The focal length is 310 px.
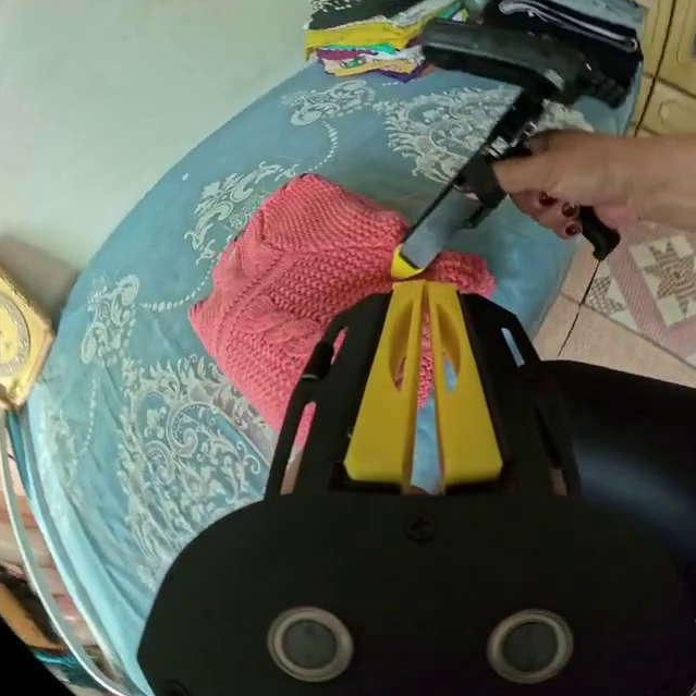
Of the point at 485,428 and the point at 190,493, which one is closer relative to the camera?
the point at 485,428

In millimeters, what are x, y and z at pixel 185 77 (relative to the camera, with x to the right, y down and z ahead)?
(-560, -758, 642)

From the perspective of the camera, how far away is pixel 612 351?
2.328 feet

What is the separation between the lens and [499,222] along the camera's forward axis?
1.216 ft

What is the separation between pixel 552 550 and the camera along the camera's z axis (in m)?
0.042

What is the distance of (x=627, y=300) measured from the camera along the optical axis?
72.4 centimetres

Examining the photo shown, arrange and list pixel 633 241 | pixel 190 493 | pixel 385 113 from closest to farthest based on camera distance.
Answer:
pixel 190 493 < pixel 385 113 < pixel 633 241

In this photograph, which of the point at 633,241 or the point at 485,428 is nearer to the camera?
the point at 485,428

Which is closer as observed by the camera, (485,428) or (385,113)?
(485,428)

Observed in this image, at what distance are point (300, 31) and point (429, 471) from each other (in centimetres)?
132.8

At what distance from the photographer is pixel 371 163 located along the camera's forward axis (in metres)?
0.503

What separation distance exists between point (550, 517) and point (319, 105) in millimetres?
923

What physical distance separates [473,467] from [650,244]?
1336 mm

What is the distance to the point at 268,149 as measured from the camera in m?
0.646

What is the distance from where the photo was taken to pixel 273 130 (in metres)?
0.678

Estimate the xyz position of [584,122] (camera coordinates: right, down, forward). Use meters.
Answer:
(0.451, -0.442, 0.368)

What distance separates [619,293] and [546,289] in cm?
74.7

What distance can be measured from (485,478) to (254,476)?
37.6 cm

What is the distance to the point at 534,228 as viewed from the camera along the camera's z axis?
0.352 m

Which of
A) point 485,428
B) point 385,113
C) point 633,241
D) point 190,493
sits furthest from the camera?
point 633,241

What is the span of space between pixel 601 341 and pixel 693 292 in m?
0.494

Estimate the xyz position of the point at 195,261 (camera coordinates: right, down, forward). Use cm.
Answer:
(-31.5, -15.8, 57.7)

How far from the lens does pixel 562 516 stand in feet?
0.148
